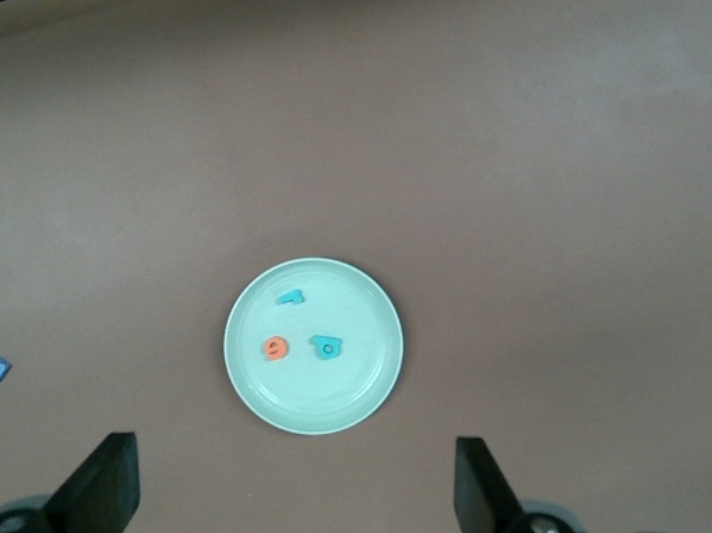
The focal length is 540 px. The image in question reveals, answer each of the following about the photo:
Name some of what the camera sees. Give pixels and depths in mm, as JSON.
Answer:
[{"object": "green plate", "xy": [355, 396], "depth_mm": 625}]

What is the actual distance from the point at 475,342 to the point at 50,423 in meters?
0.504

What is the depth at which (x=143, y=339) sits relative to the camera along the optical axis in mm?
618

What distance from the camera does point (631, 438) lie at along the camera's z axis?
0.653 metres

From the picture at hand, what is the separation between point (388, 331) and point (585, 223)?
262 millimetres

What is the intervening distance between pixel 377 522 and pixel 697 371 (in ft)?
1.374

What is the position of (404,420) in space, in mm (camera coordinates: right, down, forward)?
(56, 180, 639)

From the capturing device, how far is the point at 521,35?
621 millimetres

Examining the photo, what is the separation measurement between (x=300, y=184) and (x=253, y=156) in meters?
0.063

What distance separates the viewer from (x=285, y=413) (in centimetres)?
61.9

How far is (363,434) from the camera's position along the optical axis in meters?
0.637

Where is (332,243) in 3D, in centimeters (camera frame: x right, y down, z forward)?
(-2.7, -2.7, 62.3)

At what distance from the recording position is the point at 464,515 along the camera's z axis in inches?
5.53

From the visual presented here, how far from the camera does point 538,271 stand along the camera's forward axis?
637 mm

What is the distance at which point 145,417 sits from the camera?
62.3cm
